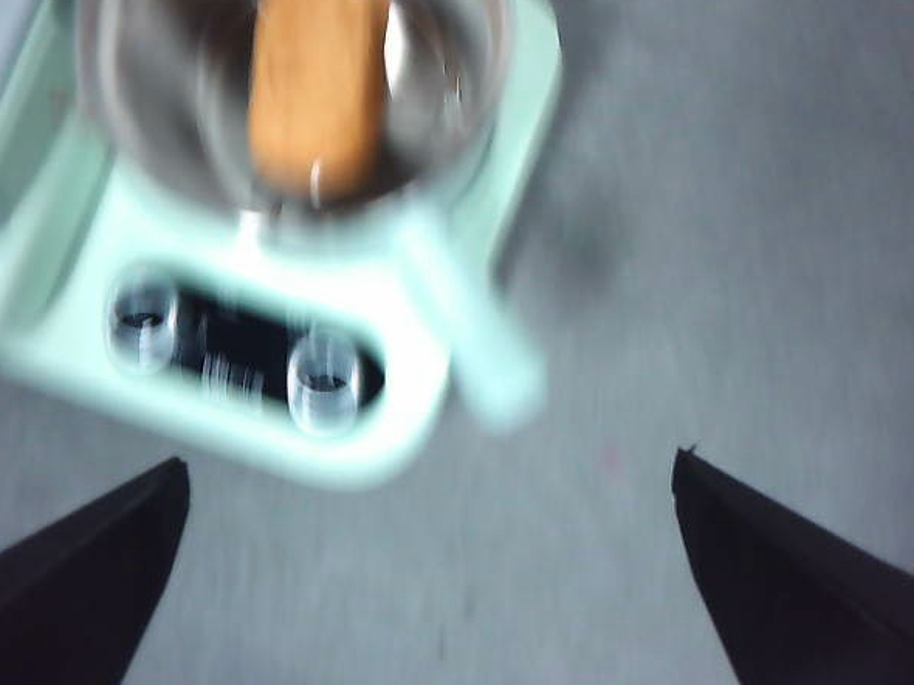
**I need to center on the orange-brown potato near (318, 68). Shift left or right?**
Left, I think.

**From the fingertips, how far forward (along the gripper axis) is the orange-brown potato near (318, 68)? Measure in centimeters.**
Around 16.2 centimeters to go.

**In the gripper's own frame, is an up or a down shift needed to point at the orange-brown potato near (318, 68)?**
Move the gripper up.

